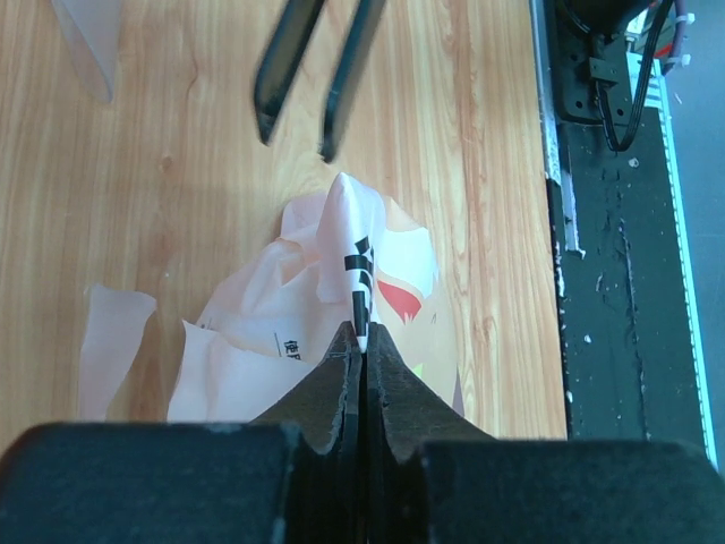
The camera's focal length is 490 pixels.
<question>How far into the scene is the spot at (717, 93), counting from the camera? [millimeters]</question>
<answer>Somewhere near 434 mm.</answer>
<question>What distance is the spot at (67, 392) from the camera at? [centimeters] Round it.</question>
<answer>Estimated at 25 cm.</answer>
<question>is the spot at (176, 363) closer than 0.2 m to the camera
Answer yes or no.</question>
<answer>no</answer>
